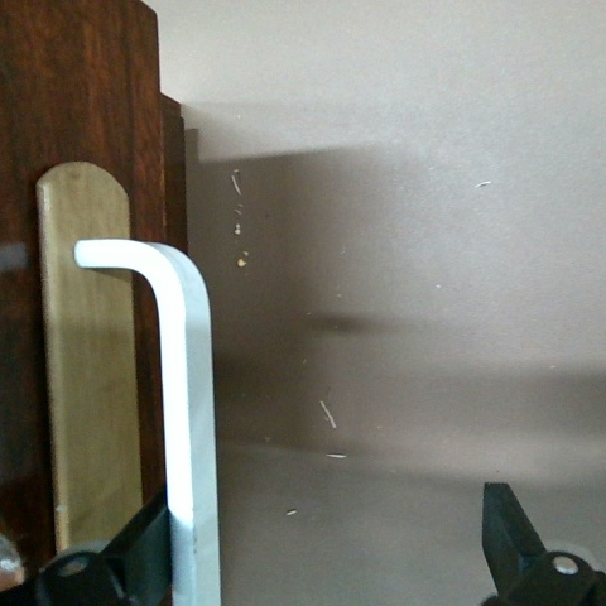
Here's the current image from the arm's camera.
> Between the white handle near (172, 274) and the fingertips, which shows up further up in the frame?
the white handle near (172, 274)
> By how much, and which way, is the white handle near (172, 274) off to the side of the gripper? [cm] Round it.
left by 4 cm
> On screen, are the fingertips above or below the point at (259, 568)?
above
